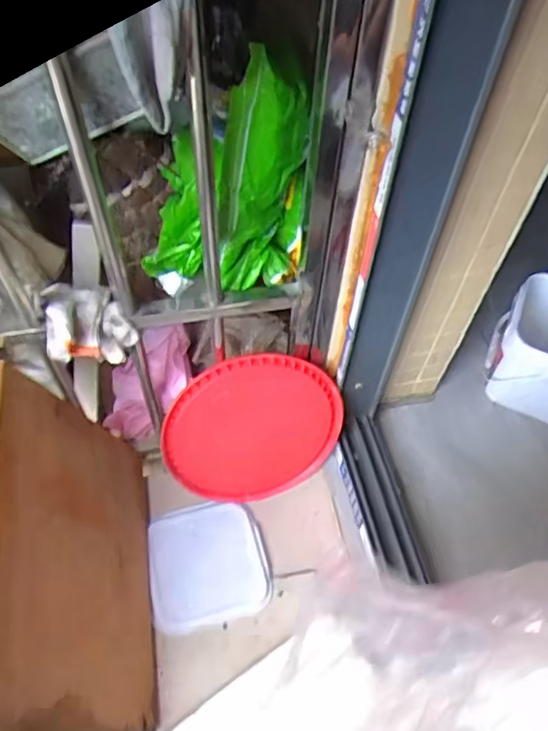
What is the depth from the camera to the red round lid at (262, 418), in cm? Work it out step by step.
Opposite edges: (161, 428), (342, 428)
Physical size across the line of sight: about 29.8 cm
Size in the image = 342 - 161 = 181 px
Focal length: about 560 px
Distance = focal length * physical size / size in the image = 560 * 29.8 / 181 = 92.2 cm
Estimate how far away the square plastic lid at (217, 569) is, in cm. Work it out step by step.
Opposite edges: (210, 502), (210, 627)
Physical size across the line of sight: about 20.9 cm
Size in the image = 627 - 502 = 125 px
Distance = focal length * physical size / size in the image = 560 * 20.9 / 125 = 93.6 cm
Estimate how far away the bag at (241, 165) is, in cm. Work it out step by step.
Opposite edges: (266, 49), (221, 288)
Physical size across the line of sight: about 28.5 cm
Size in the image = sqrt((266 - 221)^2 + (288 - 49)^2) = 243 px
Distance = focal length * physical size / size in the image = 560 * 28.5 / 243 = 65.7 cm
